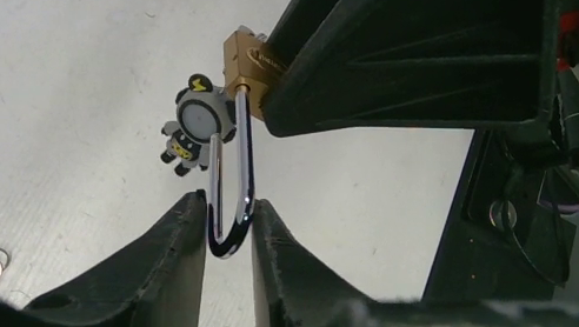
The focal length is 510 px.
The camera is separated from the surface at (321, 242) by 426 mm.
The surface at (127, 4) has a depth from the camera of 398 mm.
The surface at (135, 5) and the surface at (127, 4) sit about 7 mm from each other.
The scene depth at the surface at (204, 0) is 423 mm.
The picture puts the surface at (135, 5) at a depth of 401 mm.
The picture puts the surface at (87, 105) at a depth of 374 mm.
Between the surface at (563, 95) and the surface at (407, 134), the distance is 125 mm.
